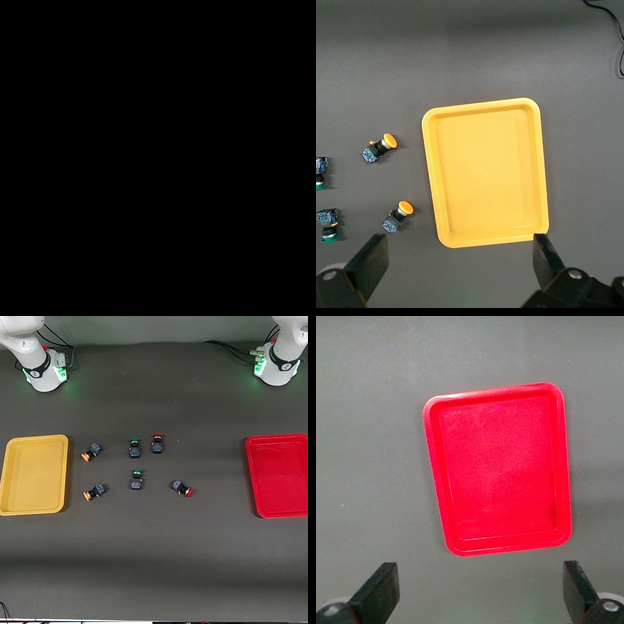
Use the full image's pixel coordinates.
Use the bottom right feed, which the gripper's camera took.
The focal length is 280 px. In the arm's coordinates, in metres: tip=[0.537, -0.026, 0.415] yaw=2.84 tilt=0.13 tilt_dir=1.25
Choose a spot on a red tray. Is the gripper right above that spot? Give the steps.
Red tray: pixel (433, 478)
Spot straight below the gripper: (494, 459)
Offset right in the image: about -0.122 m
Offset up in the image: about -0.032 m
Image right, in the arm's axes = (cos(yaw), sin(yaw)) = (cos(2.84), sin(2.84)) = (-0.955, 0.297)
Image up, in the arm's axes = (-sin(yaw), cos(yaw)) = (-0.297, -0.955)
Move = offset right * image right + offset up * image up = -0.122 * (-0.955, 0.297) + (-0.032) * (-0.297, -0.955) = (0.126, -0.006) m
New position = tip + move = (0.537, -0.026) + (0.126, -0.006) = (0.663, -0.032) m
Length of the move = sqrt(0.126^2 + (-0.006)^2) = 0.126 m
Lined up (within 0.02 m)? 0.126 >= 0.02, so no
